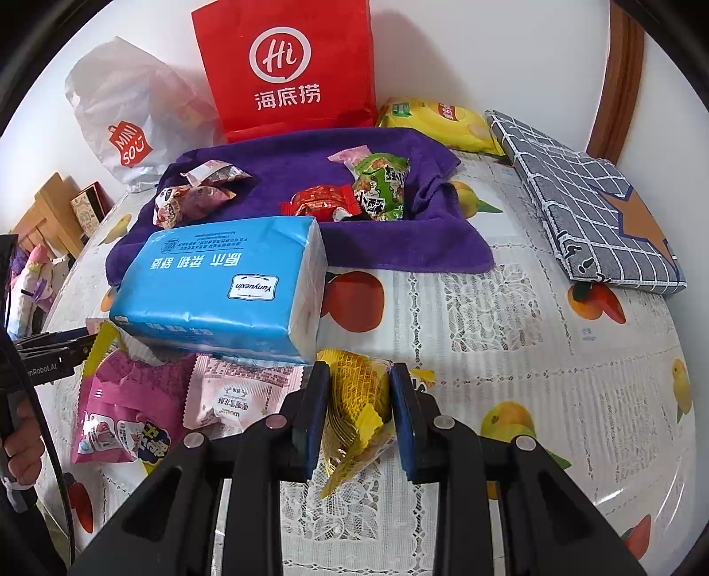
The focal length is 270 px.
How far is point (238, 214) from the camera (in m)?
0.265
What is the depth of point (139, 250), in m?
0.206
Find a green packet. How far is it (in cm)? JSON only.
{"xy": [380, 174], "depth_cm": 20.5}
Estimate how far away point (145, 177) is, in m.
0.337
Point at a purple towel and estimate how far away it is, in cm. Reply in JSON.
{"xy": [434, 239], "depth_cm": 19.5}
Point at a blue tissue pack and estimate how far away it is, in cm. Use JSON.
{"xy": [237, 286], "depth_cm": 13.8}
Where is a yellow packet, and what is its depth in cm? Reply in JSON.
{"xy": [461, 129], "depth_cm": 31.6}
